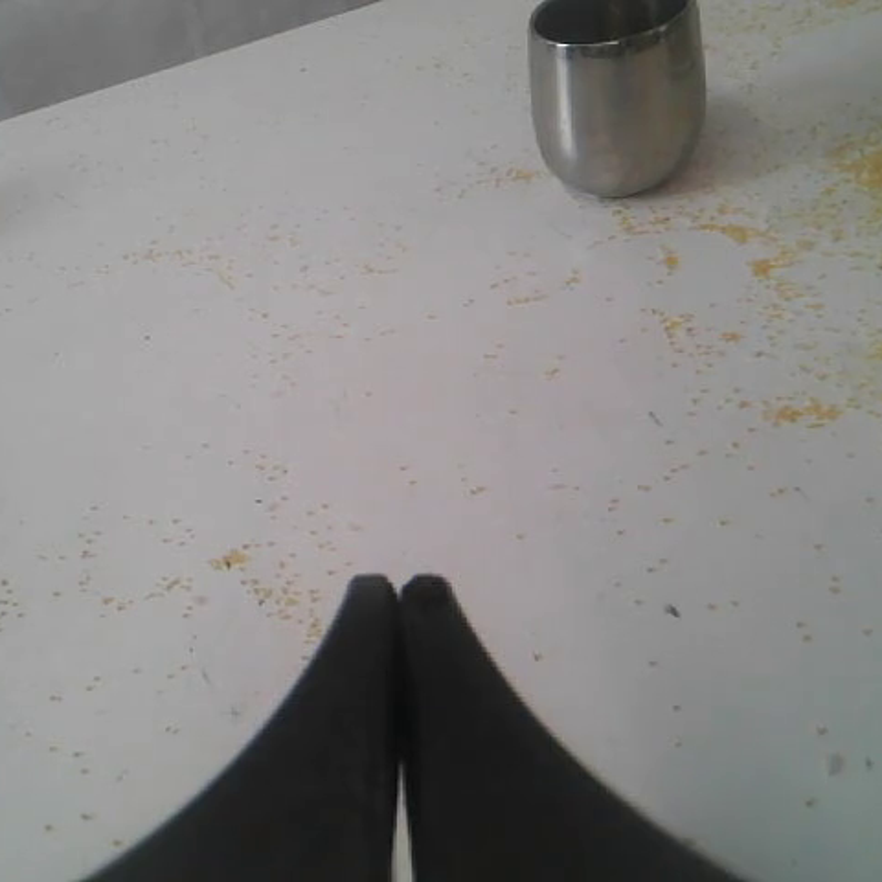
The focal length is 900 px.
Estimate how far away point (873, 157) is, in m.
0.383
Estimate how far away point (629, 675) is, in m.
0.243
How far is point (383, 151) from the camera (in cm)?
49.9
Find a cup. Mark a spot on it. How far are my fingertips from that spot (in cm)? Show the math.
Where the fingertips would meet: at (397, 641), depth ≈ 12.0 cm
Cup: at (618, 68), depth ≈ 35.7 cm
Ahead = object depth - fingertip depth = 35.7 - 12.0 = 23.7 cm
Right of the fingertips ≈ 9.0 cm
Down from the fingertips ≈ -16.2 cm
Total distance = √(ahead² + right² + down²) = √(23.7² + 9.0² + (-16.2)²) = 30.1 cm
